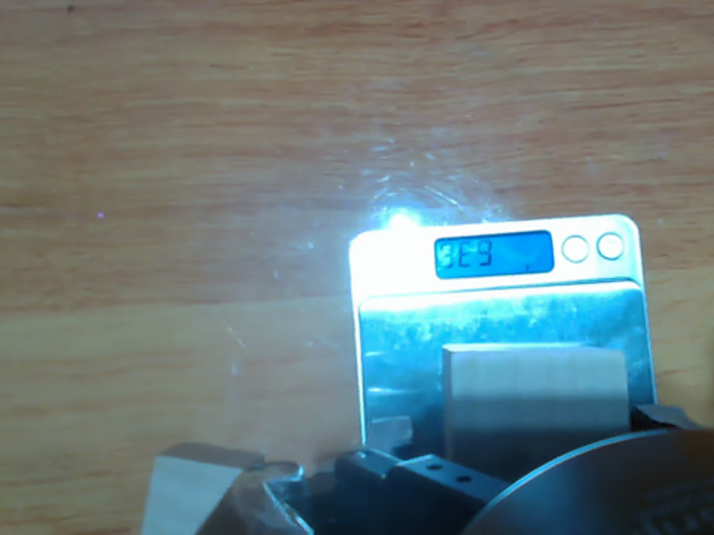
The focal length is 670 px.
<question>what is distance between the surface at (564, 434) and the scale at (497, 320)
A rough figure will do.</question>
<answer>7 centimetres</answer>
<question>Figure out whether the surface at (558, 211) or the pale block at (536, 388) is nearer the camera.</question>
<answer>the pale block at (536, 388)</answer>
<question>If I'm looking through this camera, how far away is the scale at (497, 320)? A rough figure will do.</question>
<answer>24 centimetres</answer>
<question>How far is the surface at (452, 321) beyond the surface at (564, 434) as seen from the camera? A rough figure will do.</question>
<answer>7 centimetres</answer>
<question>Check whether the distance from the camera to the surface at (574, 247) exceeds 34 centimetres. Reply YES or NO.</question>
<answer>NO</answer>
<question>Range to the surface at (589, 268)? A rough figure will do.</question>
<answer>24 centimetres</answer>
